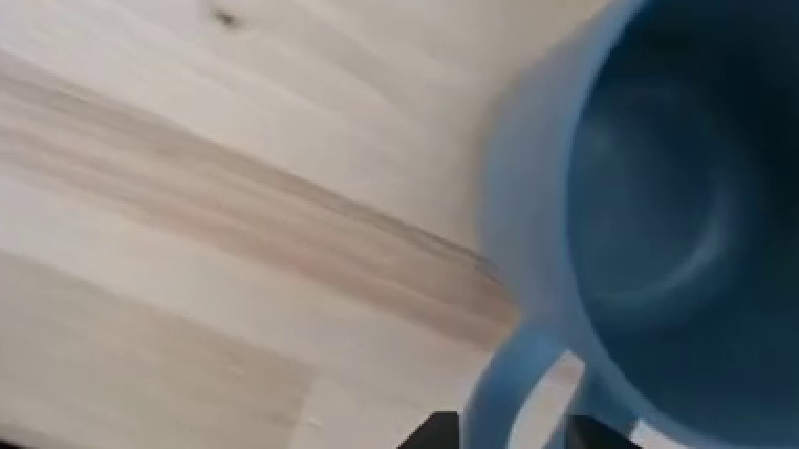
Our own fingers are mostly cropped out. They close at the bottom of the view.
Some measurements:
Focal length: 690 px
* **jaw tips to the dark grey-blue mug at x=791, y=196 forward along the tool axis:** 8.1 cm.
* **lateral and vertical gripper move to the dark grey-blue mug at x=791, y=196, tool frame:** Right by 7.6 cm, up by 2.4 cm.
